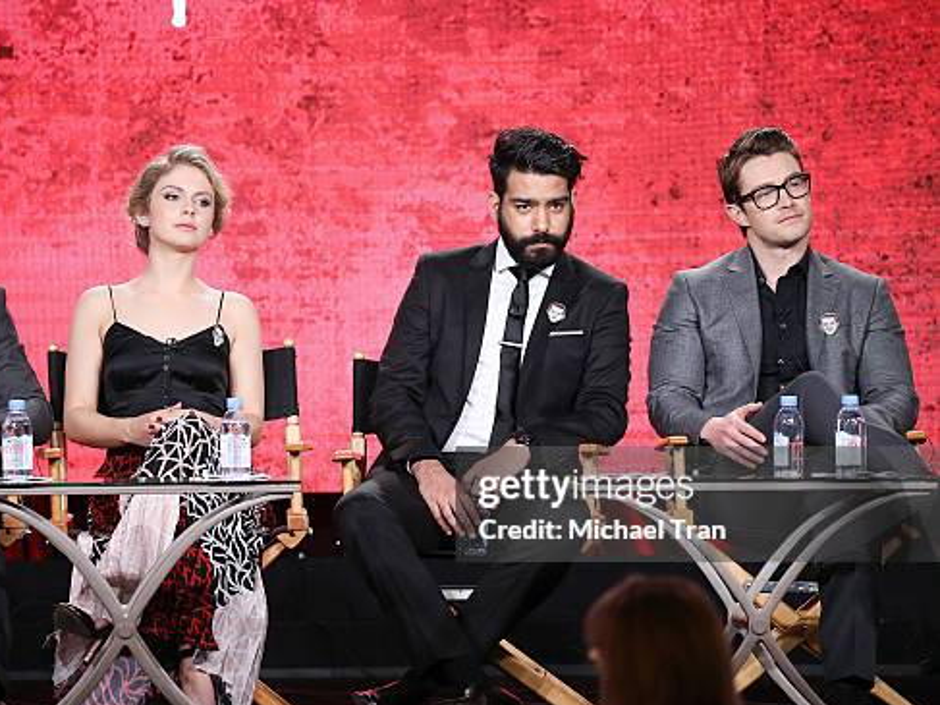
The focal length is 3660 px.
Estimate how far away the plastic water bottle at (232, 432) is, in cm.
857.8
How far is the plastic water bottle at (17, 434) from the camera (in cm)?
865.6
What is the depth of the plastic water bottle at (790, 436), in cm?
853.1
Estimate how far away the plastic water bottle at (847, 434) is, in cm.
841.4
